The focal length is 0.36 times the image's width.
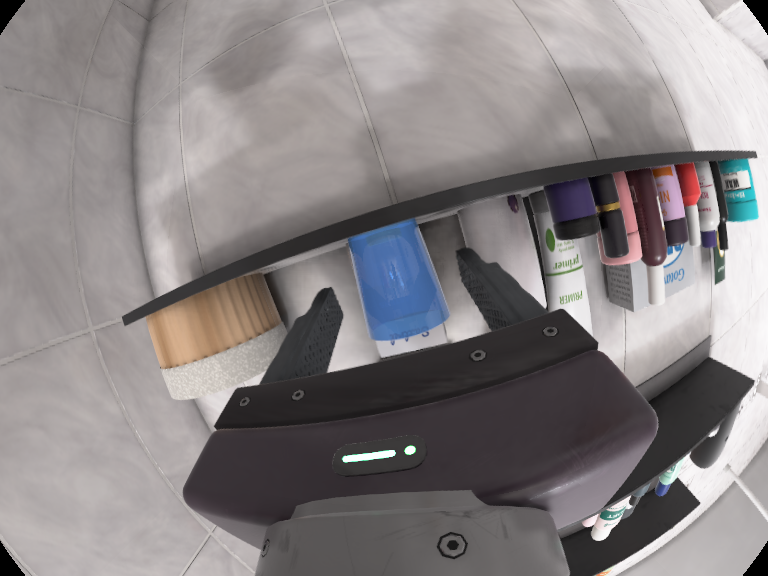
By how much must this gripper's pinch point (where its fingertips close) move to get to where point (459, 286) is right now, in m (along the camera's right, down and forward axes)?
(0.067, 0.001, 0.086)

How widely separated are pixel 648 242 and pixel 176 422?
0.567 metres

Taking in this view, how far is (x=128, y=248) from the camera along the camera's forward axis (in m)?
0.275

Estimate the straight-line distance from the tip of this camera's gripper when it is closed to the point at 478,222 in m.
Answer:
0.085

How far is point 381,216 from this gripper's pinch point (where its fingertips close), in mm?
56

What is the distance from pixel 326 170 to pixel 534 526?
29.8 cm

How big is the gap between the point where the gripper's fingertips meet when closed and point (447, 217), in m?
0.115

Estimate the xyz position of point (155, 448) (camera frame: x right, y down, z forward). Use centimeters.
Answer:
(-29.8, 20.9, 23.0)

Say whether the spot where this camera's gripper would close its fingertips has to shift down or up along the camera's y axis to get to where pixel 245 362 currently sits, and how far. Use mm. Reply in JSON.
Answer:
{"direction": "down", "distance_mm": 63}

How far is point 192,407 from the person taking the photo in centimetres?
32.5

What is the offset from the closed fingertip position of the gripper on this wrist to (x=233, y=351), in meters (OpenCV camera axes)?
(-0.129, 0.053, 0.009)

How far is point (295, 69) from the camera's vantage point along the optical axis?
9.76 inches

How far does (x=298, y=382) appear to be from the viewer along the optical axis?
7.8 centimetres

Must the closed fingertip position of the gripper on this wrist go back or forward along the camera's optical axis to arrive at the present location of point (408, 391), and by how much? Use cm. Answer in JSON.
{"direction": "back", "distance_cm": 12.3}

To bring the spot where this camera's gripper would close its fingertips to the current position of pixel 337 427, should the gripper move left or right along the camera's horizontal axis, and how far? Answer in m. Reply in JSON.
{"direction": "left", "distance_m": 0.019}

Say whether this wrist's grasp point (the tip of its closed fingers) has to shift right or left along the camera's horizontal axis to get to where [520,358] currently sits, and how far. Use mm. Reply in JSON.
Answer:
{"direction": "right", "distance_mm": 24}

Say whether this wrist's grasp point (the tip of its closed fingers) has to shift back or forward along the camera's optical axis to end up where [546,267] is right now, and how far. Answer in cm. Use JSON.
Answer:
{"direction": "forward", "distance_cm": 4.2}

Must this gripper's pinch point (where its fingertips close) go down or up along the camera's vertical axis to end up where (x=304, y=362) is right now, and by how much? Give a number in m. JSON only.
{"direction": "down", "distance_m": 0.036}

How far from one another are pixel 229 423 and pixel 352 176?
0.250m

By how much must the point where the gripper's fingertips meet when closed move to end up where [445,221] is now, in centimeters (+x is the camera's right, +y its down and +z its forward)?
(5.2, -6.3, 7.7)
